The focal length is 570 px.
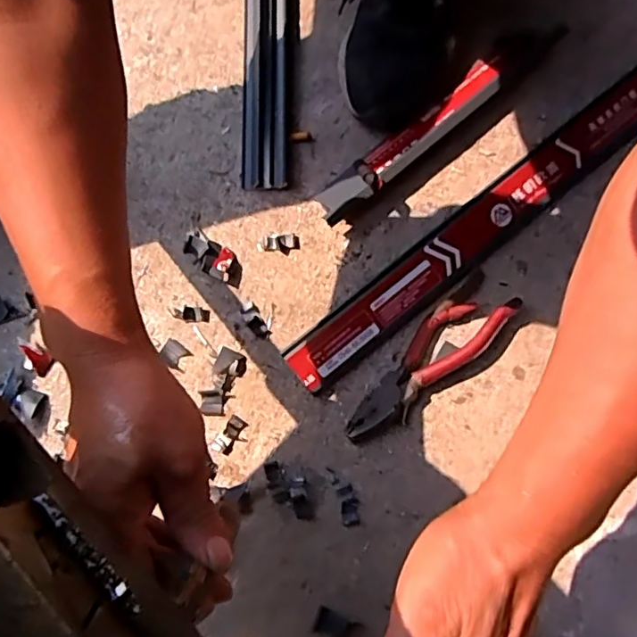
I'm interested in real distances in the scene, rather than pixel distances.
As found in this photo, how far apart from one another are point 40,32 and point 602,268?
11.51 inches

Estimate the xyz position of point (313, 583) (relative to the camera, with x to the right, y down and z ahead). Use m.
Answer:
(-0.005, 0.233, 0.514)

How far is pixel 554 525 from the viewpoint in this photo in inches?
11.44

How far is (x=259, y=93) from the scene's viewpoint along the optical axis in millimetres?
585

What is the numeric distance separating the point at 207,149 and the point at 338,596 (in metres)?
0.45

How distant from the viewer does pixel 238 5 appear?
0.61m

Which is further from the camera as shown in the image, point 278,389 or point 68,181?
point 278,389

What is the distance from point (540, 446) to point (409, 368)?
0.814 feet

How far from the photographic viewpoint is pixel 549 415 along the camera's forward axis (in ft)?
0.97

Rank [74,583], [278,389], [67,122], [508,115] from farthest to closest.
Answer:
[508,115], [278,389], [67,122], [74,583]

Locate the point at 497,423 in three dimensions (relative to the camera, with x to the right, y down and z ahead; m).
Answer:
(0.165, 0.097, 0.549)

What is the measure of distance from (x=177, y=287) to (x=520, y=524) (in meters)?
0.38

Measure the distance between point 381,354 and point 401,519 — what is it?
5.92 inches

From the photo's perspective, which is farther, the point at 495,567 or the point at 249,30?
the point at 249,30

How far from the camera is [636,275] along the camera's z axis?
10.63 inches

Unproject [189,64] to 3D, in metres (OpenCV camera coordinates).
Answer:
(-0.139, -0.274, 0.598)

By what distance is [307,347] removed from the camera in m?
0.53

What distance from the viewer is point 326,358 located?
20.90 inches

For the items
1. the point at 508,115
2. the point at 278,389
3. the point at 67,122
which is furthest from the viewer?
the point at 508,115

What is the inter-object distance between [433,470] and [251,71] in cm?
44.0

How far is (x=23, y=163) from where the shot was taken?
0.879 feet

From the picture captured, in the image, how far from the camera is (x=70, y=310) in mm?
280

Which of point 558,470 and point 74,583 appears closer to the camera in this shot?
point 74,583
